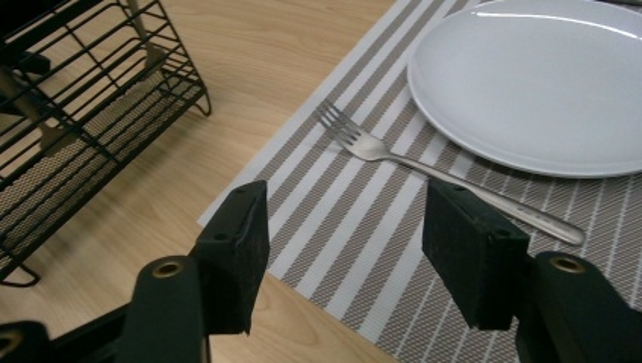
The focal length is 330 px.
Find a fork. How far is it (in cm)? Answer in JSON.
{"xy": [358, 141], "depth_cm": 25.6}
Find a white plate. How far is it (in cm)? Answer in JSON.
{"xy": [524, 67], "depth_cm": 27.2}
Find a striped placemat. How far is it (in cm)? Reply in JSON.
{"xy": [345, 201], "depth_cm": 23.2}
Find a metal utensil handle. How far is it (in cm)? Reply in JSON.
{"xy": [538, 218], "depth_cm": 19.7}
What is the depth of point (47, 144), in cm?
22.6
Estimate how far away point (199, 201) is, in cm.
25.2
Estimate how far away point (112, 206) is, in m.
0.26
